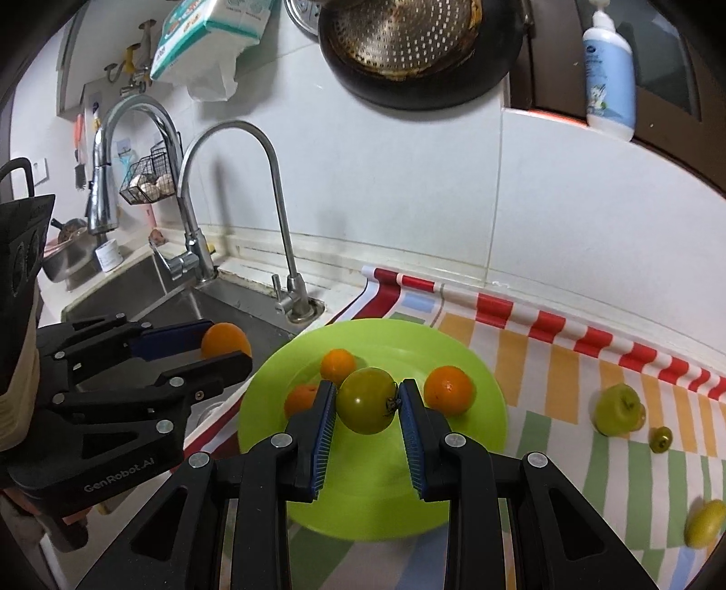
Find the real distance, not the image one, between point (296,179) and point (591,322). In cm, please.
44.0 cm
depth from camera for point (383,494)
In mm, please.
161 mm
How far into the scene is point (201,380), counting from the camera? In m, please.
0.113 m
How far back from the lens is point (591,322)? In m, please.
0.243 m
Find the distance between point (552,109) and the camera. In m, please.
0.206 m
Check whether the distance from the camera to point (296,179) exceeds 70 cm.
no
